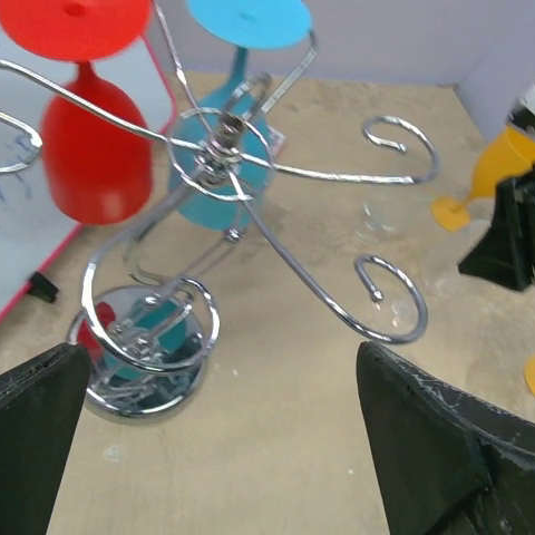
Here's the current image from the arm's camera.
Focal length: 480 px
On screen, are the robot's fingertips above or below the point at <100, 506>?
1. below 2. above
2
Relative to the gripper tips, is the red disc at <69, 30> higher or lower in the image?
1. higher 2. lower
1
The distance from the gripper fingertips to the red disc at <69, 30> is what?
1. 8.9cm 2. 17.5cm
2
